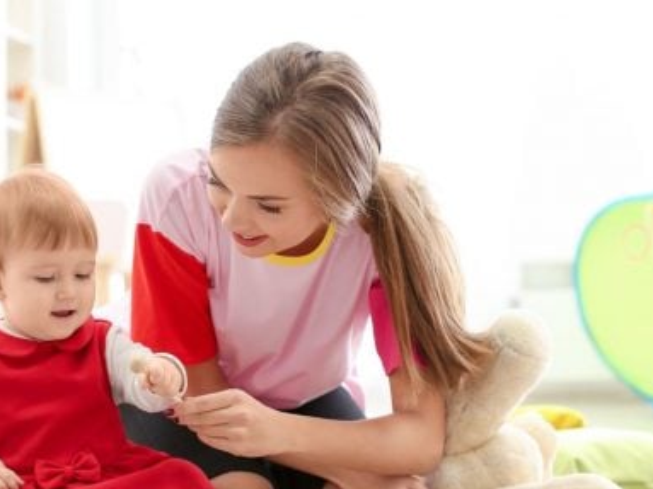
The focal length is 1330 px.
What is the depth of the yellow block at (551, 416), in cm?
232.0
